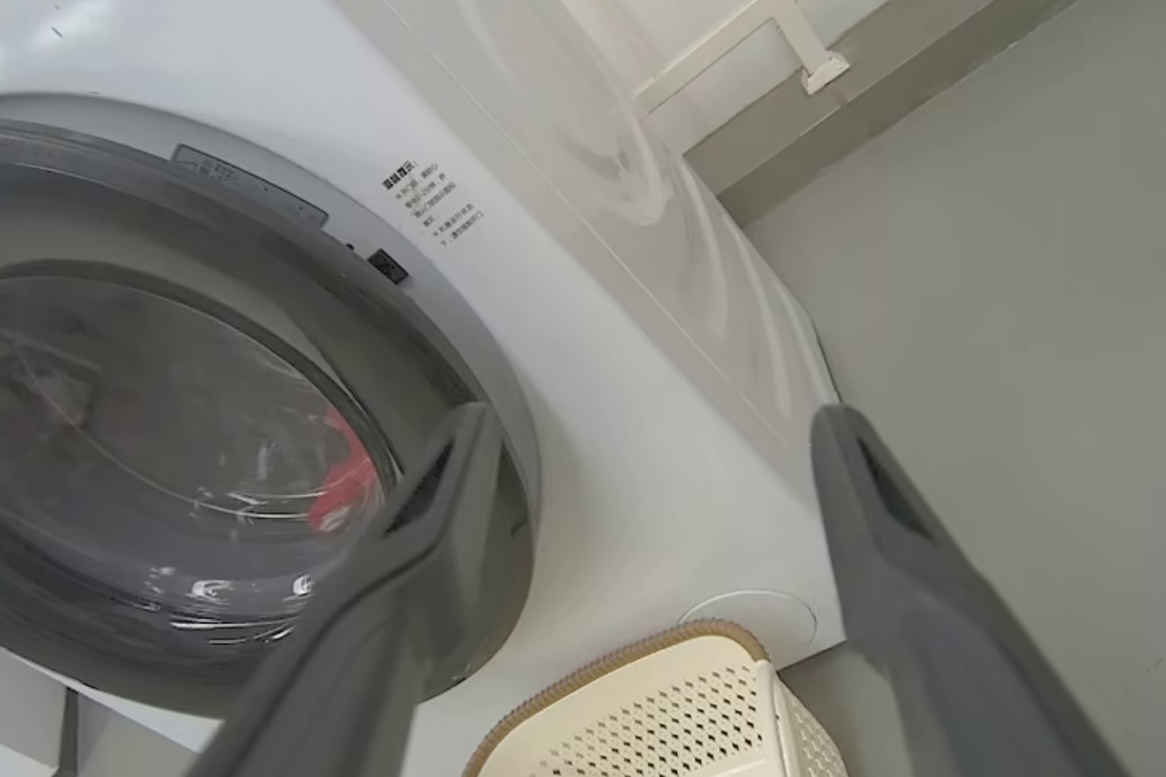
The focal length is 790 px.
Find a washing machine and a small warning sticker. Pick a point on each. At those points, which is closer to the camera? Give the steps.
Washing machine: at (139, 178), depth ≈ 34.1 cm
Small warning sticker: at (418, 182), depth ≈ 39.1 cm
Compare the depths: 34.1 < 39.1
Closer to the camera: washing machine
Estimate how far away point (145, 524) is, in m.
0.591
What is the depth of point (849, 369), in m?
0.807
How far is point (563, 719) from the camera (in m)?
0.588
